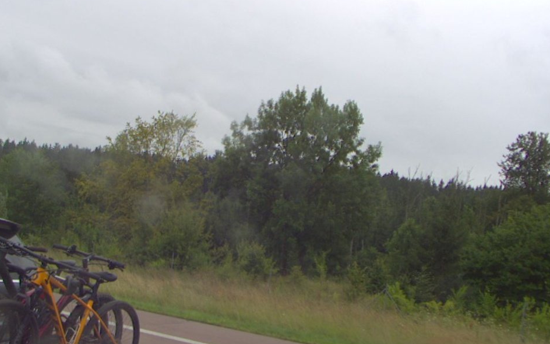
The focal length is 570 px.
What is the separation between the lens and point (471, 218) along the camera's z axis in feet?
179

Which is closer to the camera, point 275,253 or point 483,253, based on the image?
point 483,253

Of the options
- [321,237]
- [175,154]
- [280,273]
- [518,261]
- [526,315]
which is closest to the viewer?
[526,315]

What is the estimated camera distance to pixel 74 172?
69.4 m

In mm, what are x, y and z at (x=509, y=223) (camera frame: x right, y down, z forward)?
(13985, 3098, 36918)

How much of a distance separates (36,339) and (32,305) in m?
0.18

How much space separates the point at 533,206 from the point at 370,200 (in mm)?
10579

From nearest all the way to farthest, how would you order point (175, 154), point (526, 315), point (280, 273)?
point (526, 315)
point (280, 273)
point (175, 154)

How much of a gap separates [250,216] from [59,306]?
3978cm

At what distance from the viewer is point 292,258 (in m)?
40.3

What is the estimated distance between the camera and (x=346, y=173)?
147 feet

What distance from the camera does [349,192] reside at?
39.7m

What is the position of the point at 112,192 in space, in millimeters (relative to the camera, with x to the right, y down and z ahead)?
(-13998, 1577, 48334)

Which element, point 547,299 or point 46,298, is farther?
point 547,299

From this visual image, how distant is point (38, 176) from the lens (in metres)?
43.9

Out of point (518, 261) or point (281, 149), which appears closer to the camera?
point (518, 261)

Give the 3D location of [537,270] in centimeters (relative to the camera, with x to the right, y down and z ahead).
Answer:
(1401, 519, 3287)

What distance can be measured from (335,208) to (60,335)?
39221 mm

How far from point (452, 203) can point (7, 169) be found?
3483 cm

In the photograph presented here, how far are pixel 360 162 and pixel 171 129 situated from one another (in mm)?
15305

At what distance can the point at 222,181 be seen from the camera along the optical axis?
141 ft

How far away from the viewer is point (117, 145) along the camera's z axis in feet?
154

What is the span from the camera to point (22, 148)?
1810 inches
